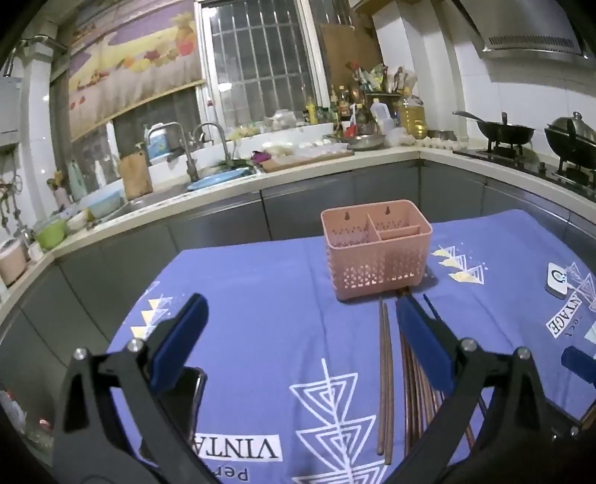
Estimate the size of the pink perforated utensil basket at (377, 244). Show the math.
Actual size ≈ 14.5 cm
Edges: (373, 203), (387, 290)
Size in pixels = √((387 − 373)² + (290 − 203)²) = 88 px
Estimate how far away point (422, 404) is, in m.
0.178
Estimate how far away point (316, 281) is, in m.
0.405
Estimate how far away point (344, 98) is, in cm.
125.9
